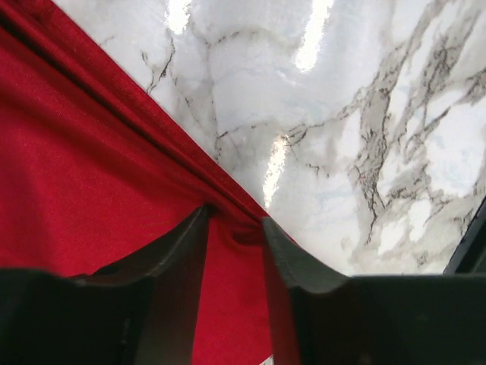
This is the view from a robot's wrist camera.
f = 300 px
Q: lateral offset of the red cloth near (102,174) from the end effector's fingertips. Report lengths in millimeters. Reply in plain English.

Measured sideways from the fingers, the position of the red cloth near (102,174) is 63 mm left.

